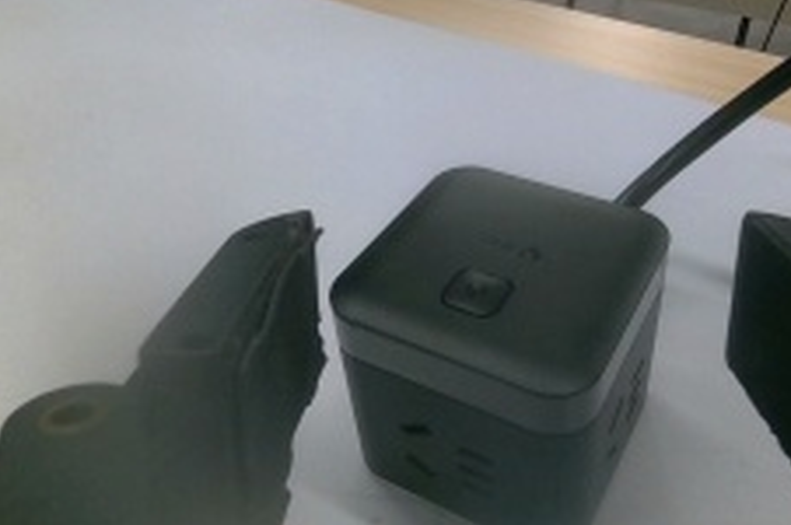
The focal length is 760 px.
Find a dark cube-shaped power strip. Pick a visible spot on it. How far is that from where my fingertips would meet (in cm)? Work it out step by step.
Where the fingertips would meet: pixel (517, 264), depth ≈ 11.2 cm
Dark cube-shaped power strip: pixel (498, 299), depth ≈ 15.3 cm
Forward = object depth - fingertip depth = 15.3 - 11.2 = 4.1 cm
Right of the fingertips ≈ -0.1 cm
Down from the fingertips ≈ 0.9 cm
Straight-line distance = √(forward² + right² + down²) = √(4.1² + (-0.1)² + 0.9²) = 4.2 cm
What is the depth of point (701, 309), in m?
0.227
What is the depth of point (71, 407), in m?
0.066
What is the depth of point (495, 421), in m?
0.147
